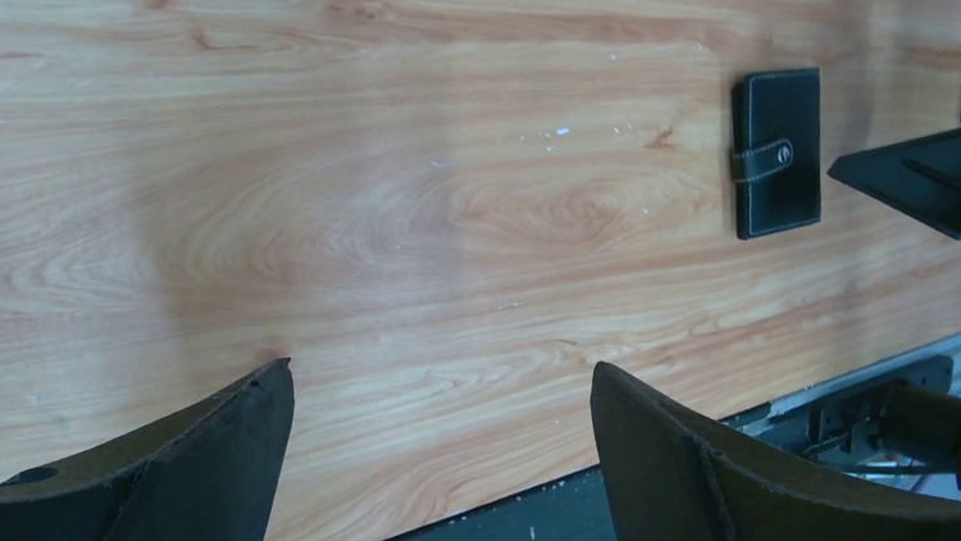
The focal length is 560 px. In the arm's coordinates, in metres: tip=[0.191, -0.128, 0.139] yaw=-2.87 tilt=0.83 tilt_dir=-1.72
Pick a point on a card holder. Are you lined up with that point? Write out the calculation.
Card holder: at (777, 95)
Where the gripper would land if it went straight down: (329, 303)
Gap right in the picture ≈ 0.288 m
Gap up in the picture ≈ 0.124 m
Picture right, in the arm's axes = (cos(yaw), sin(yaw)) = (cos(-2.87), sin(-2.87)) = (-0.963, -0.268)
Picture up, in the arm's axes = (-sin(yaw), cos(yaw)) = (0.268, -0.963)
Move = gap right * picture right + gap up * picture up = 0.288 * (-0.963, -0.268) + 0.124 * (0.268, -0.963) = (-0.244, -0.197) m
Goal = tip + move = (0.191, -0.128) + (-0.244, -0.197) = (-0.053, -0.325) m
Length of the move = sqrt((-0.244)^2 + (-0.197)^2) = 0.314 m
Lined up (within 0.02 m)? 0.314 >= 0.02, so no
